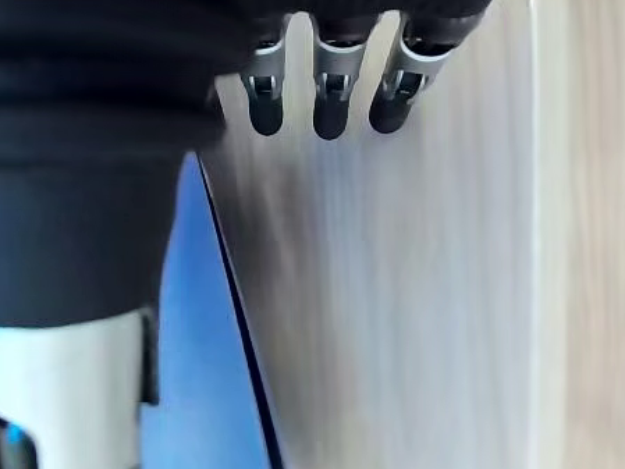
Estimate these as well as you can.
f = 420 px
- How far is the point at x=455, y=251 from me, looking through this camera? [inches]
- approximately 6.1 in
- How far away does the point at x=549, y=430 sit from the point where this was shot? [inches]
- approximately 5.8 in
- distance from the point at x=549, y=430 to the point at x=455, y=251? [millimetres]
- approximately 66 mm
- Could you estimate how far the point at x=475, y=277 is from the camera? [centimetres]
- approximately 15.0 cm
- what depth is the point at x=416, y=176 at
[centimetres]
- approximately 16.3 cm
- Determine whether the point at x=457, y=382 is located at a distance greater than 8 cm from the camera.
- yes
